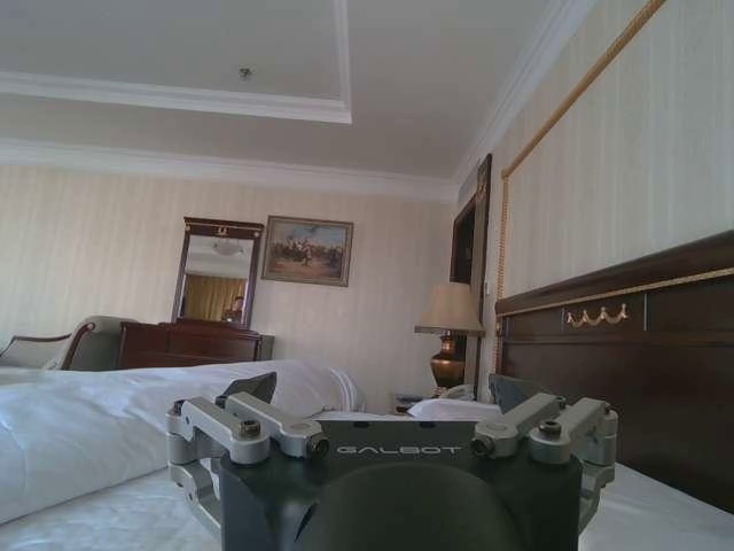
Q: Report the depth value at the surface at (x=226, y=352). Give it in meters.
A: 3.570 m or so.
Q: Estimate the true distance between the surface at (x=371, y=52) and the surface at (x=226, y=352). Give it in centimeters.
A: approx 242.2 cm
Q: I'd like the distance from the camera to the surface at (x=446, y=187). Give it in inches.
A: Roughly 167.2 in.
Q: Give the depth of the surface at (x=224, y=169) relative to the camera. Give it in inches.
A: About 168.2 in.
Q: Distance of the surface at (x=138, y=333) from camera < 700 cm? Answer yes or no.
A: yes
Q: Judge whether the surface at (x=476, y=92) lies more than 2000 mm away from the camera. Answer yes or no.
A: yes
